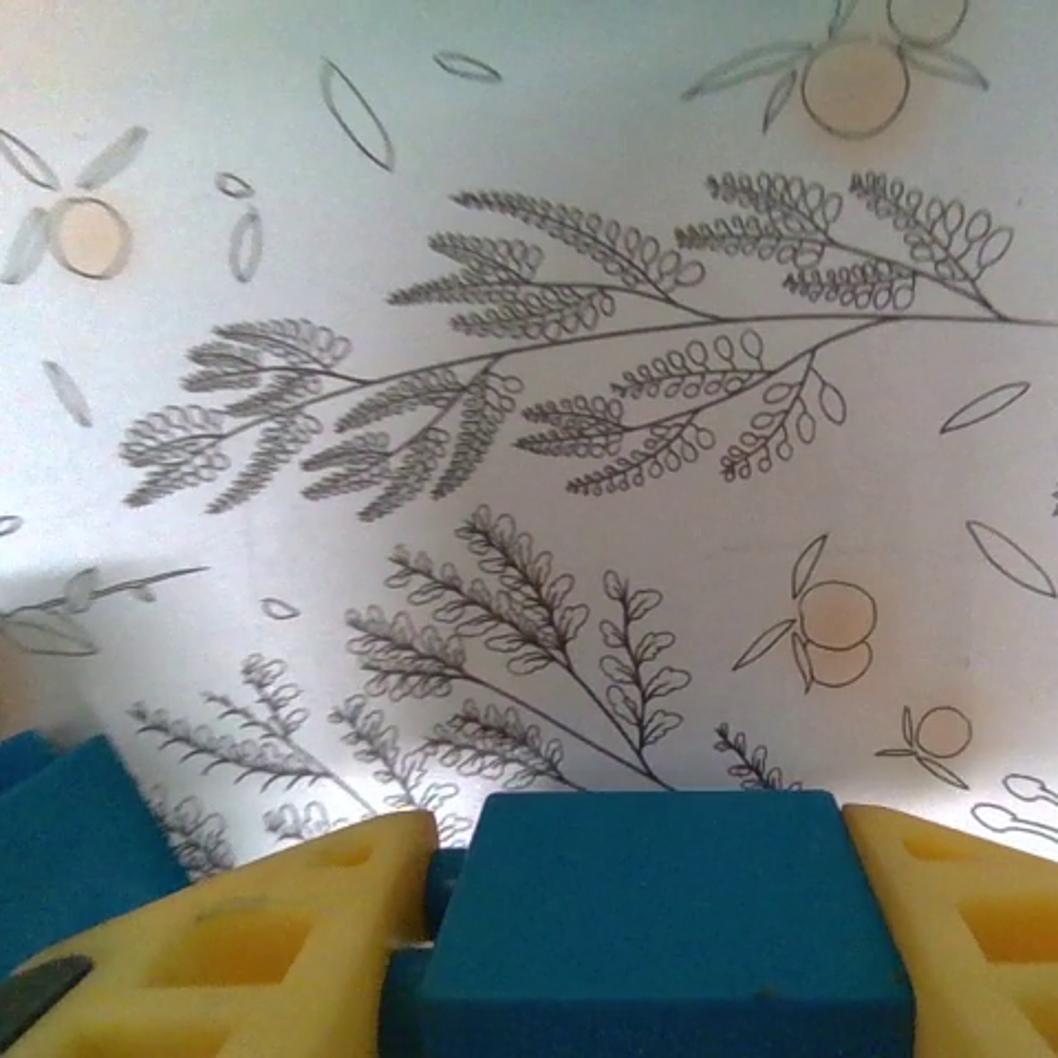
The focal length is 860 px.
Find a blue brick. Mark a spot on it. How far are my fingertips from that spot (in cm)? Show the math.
Where the fingertips would meet: pixel (639, 856), depth ≈ 9.3 cm
Blue brick: pixel (655, 871), depth ≈ 8.2 cm
Forward = object depth - fingertip depth = 8.2 - 9.3 = -1.1 cm
Right of the fingertips ≈ 0.1 cm
Down from the fingertips ≈ -0.3 cm
Total distance = sqrt(forward^2 + right^2 + down^2) = sqrt((-1.1)^2 + 0.1^2 + (-0.3)^2) = 1.1 cm
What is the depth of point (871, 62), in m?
0.09
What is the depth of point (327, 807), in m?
0.11
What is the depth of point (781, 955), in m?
0.07
